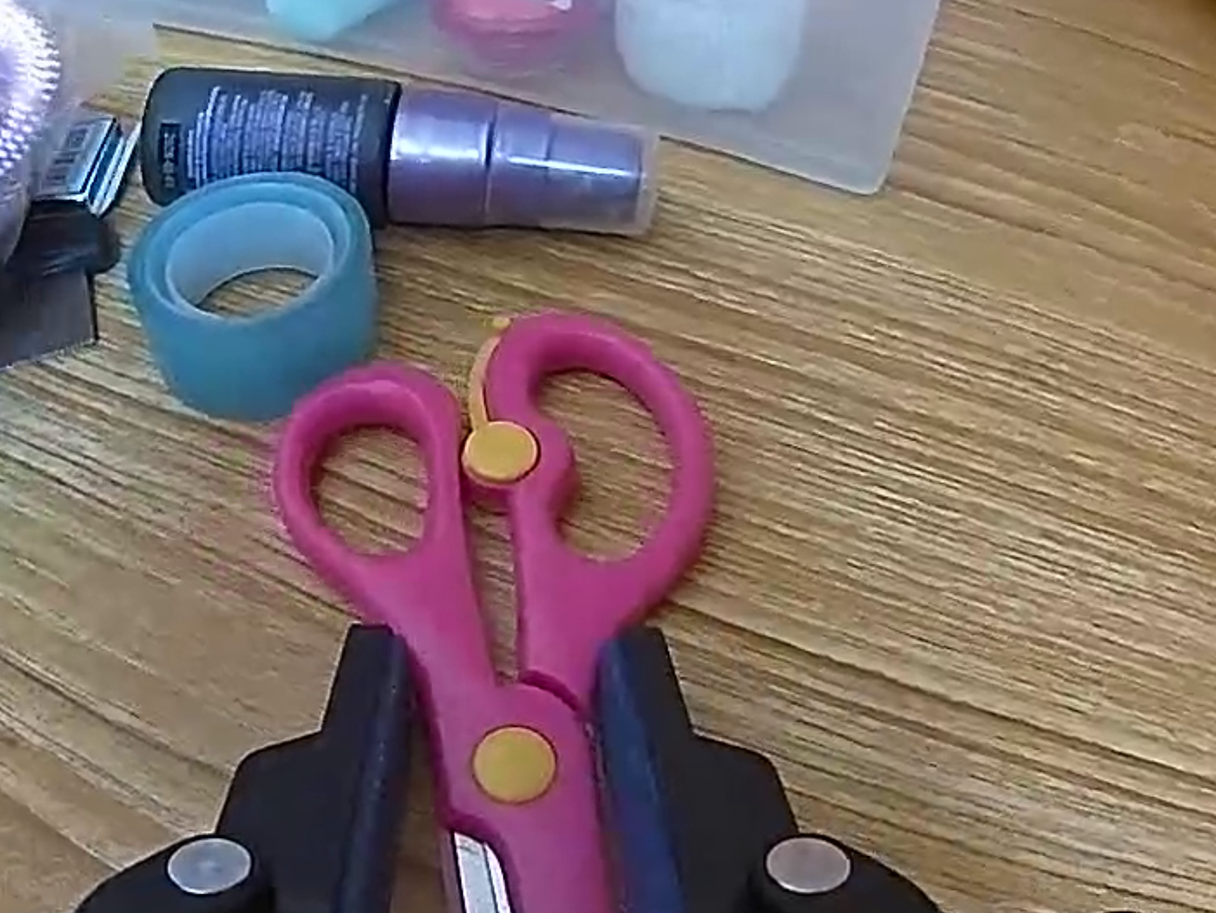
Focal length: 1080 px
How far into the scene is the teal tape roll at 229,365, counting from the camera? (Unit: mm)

155 mm from the camera.

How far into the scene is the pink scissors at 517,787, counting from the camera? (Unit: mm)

112 mm from the camera.

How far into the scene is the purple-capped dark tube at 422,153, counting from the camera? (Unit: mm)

174 mm from the camera.

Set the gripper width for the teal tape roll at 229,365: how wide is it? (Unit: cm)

Probably around 3.6 cm.

